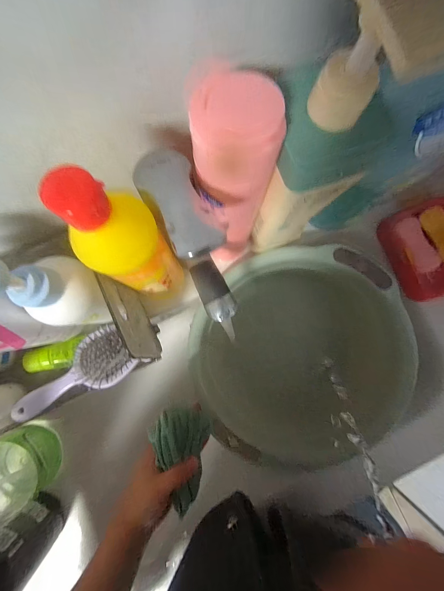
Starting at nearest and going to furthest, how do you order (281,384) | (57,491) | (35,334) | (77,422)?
(35,334) < (57,491) < (77,422) < (281,384)

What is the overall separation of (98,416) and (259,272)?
34.7 cm

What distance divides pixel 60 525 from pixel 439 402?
1.800 ft

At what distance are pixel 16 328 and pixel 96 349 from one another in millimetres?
97

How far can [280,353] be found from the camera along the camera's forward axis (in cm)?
44.6

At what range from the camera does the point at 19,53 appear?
27.5cm

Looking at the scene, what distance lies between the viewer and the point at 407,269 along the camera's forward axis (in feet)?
1.154

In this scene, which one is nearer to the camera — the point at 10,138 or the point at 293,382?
the point at 10,138

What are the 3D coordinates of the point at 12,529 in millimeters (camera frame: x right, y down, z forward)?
(-225, 252, 259)

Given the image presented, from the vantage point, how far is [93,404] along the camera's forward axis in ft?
1.293

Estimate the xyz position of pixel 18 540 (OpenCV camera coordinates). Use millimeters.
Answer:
(-217, 262, 258)

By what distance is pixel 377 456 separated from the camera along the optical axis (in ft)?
1.126

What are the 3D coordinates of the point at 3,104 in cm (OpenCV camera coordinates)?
(-25.7, -22.6, 28.4)

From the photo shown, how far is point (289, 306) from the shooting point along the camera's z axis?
1.455ft

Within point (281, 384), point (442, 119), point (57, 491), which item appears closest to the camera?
point (442, 119)

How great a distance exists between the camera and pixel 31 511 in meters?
0.287

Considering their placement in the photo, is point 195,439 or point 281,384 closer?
point 195,439

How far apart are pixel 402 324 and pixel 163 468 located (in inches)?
13.53

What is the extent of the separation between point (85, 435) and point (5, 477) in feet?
0.307

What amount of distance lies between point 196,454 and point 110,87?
49.6 centimetres

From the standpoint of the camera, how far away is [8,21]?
25.7 centimetres

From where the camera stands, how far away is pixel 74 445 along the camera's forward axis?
0.356 m

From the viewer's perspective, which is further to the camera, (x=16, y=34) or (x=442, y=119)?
(x=16, y=34)
